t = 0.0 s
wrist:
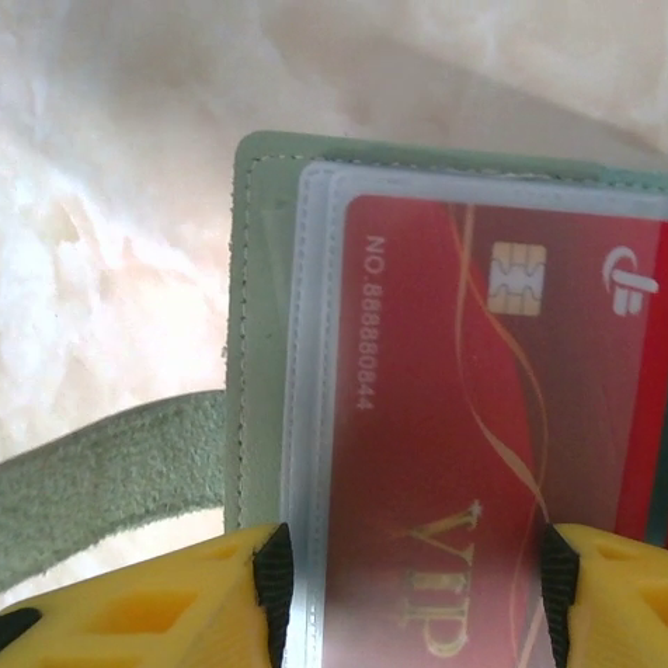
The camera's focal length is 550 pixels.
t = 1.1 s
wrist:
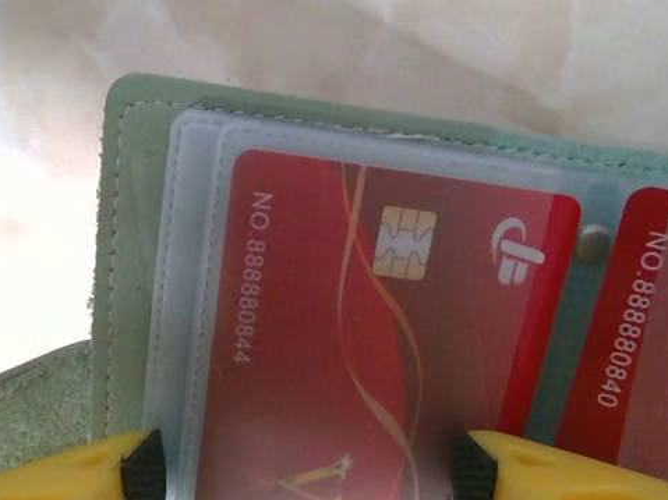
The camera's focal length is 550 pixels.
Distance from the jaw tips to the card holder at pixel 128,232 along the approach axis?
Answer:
0.9 cm
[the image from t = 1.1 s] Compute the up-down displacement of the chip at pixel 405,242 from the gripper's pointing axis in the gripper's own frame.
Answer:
up by 3.8 cm
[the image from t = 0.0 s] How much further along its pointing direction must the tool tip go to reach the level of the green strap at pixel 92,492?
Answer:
5.2 cm
